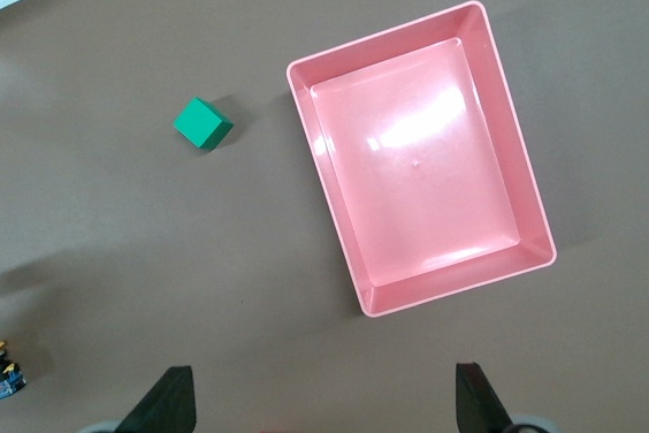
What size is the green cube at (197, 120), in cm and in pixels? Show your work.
Real size ~ 6.2 cm
Edges: (184, 108), (220, 140)
Size in pixels = sqrt((220 - 184)**2 + (140 - 108)**2) = 48 px
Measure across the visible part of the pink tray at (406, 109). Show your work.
Real size ~ 32.5 cm
Edges: (382, 32), (464, 288)
Size in pixels = sqrt((464 - 382)**2 + (288 - 32)**2) = 269 px
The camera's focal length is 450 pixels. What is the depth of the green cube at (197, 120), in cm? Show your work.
Distance from the camera = focal length * real size / size in pixels = 450 * 6.2 / 48 = 58.1 cm
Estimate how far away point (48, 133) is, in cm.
64.6
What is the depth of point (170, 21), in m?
0.621
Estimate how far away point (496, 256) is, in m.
0.604
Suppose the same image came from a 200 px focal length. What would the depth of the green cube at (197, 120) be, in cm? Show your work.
Distance from the camera = focal length * real size / size in pixels = 200 * 6.2 / 48 = 25.8 cm
